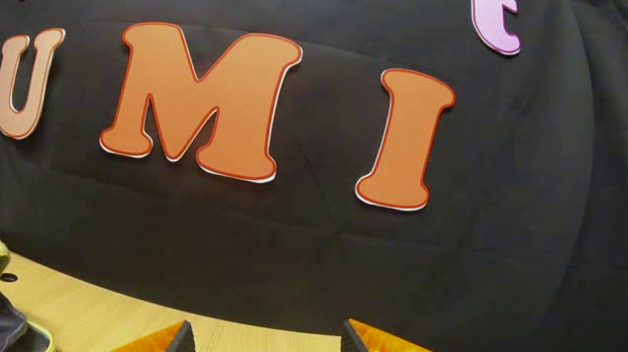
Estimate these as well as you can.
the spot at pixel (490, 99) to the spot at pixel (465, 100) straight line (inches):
3.1
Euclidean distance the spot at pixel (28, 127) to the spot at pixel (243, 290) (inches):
26.1
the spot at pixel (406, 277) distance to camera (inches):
25.5
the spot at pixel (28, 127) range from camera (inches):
19.8
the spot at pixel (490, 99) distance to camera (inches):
24.6
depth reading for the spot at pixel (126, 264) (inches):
23.0
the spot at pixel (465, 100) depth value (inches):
24.3
